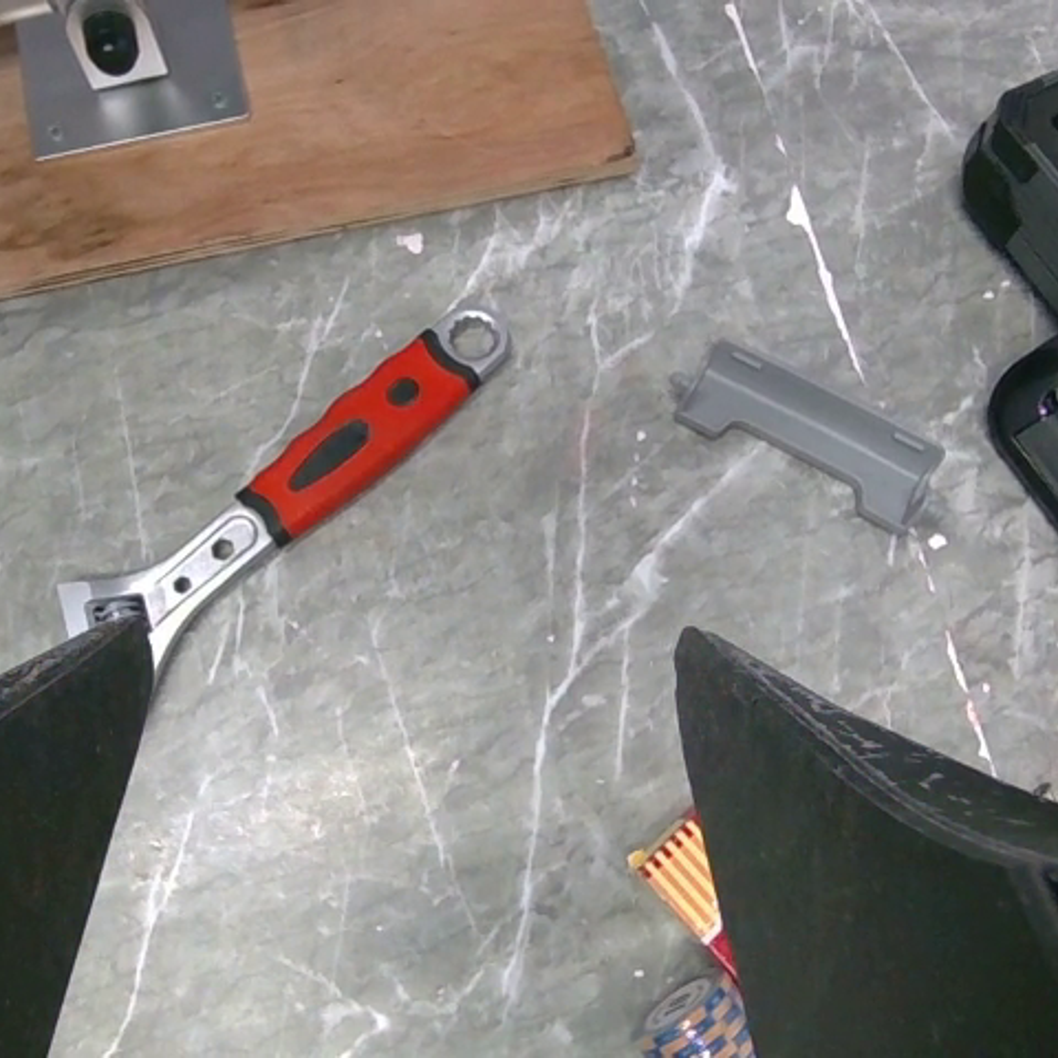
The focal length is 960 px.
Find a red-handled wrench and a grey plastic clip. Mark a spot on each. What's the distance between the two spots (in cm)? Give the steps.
Red-handled wrench: at (389, 413), depth: about 39.0 cm
Grey plastic clip: at (750, 395), depth: about 40.0 cm
Offset in the image plane: about 15.2 cm
Depth offset = 40.0 - 39.0 = 1.0 cm
Straight-line distance = sqrt(offset in the image plane^2 + depth offset^2) = sqrt(15.2^2 + 1.0^2) = 15.2 cm
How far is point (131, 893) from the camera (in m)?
0.351
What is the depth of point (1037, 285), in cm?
41.0
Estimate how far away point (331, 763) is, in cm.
36.4
